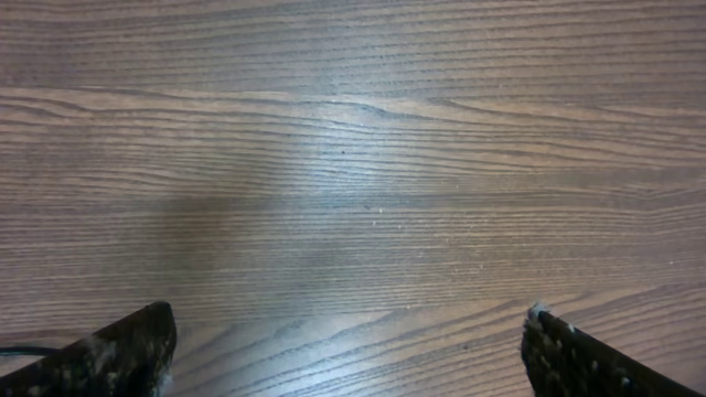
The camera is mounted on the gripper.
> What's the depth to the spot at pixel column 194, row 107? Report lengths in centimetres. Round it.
That's 24 cm.
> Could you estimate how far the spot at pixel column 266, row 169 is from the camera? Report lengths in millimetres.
About 253 mm.
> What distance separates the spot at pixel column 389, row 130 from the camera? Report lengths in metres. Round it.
It's 0.27 m away.
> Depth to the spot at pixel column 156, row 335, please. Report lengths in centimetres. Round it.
About 8 cm from the camera.
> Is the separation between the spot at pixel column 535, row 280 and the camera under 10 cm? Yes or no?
no
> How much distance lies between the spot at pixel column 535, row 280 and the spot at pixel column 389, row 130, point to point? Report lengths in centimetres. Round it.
Roughly 18 cm.
